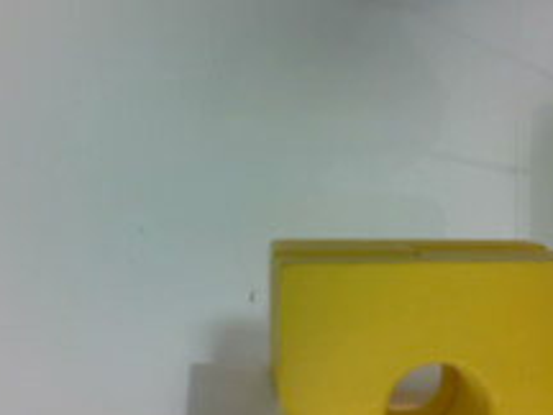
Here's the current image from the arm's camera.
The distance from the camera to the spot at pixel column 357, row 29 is 24.6 cm.
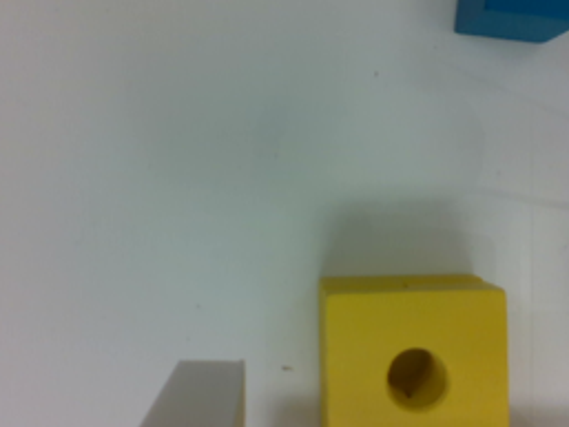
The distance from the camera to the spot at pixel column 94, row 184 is 21.5 cm.
